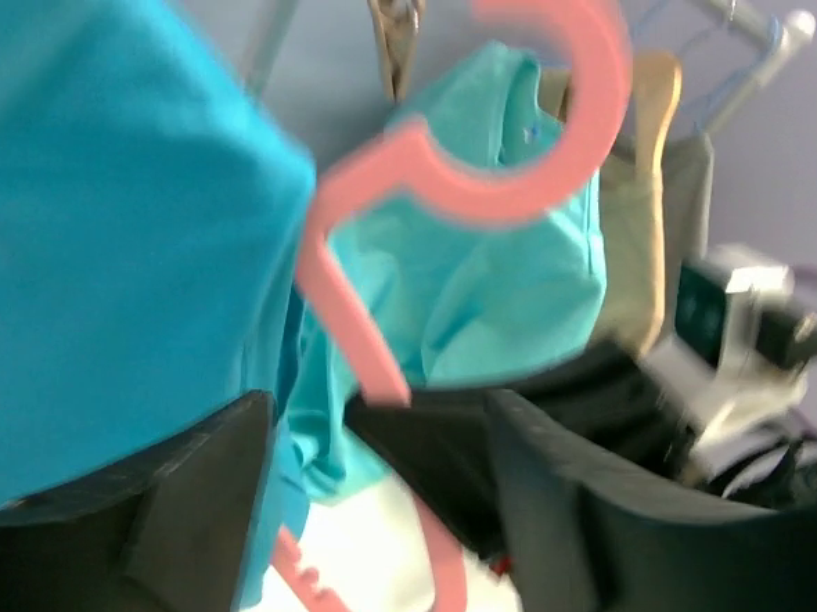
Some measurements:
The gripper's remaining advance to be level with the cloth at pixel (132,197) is 6.0 centimetres.
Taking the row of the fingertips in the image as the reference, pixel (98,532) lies below it.
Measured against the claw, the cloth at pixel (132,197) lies left.
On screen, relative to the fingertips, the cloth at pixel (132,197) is higher.
